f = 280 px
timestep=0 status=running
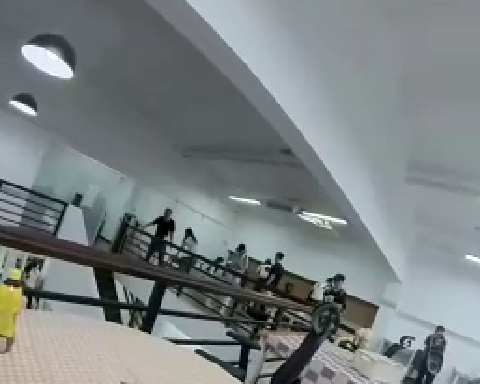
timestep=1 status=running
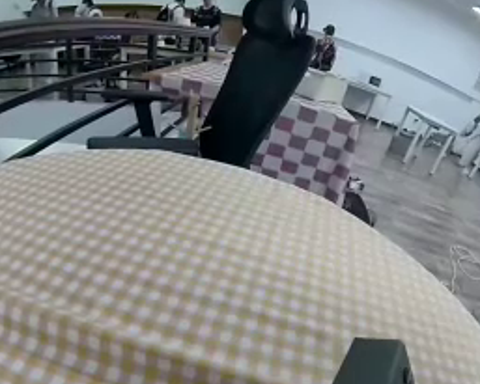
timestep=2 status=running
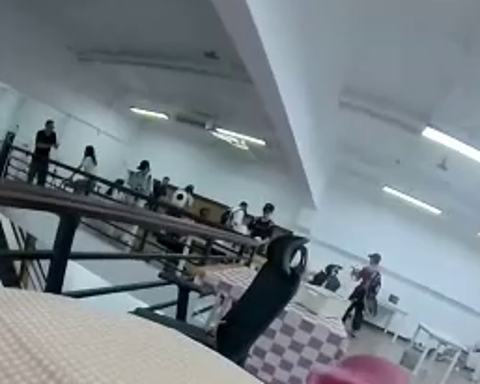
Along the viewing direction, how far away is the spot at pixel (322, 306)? about 1437 mm
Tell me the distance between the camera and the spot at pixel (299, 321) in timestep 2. about 1281 mm
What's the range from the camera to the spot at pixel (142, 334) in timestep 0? about 746 mm
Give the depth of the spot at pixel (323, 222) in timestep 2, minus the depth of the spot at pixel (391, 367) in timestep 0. 3443 mm
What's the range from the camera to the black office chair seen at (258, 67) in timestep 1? about 829 mm
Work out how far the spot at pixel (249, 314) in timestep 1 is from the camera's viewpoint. about 238 mm
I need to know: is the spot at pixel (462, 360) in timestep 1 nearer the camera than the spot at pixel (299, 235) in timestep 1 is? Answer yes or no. yes
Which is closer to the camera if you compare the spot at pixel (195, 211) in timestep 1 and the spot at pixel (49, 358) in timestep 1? the spot at pixel (49, 358) in timestep 1
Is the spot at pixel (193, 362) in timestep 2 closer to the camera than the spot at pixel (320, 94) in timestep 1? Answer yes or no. yes
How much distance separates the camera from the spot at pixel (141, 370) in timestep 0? about 565 mm
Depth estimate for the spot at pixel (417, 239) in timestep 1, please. about 1889 mm
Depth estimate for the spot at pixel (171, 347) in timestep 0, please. about 718 mm
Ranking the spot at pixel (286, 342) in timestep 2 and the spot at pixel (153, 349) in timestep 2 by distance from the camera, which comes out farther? the spot at pixel (286, 342) in timestep 2
